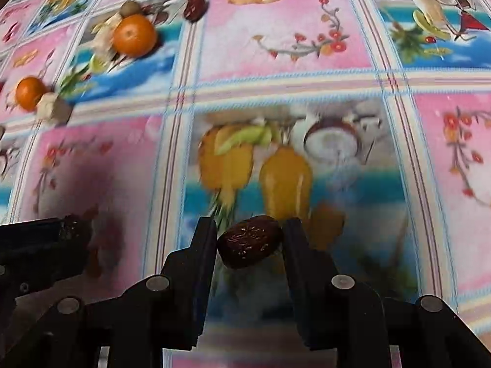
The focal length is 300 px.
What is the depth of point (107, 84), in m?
0.23
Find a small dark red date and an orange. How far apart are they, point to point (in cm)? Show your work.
Small dark red date: at (254, 239), depth ≈ 11.5 cm
Orange: at (134, 38), depth ≈ 21.2 cm
Difference in the image plane ≈ 15.1 cm
Depth difference = 21.2 − 11.5 = 9.7 cm
Distance = √(difference in the image plane² + depth difference²) = √(15.1² + 9.7²) = 17.9 cm
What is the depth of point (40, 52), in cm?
28.6
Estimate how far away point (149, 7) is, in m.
0.27
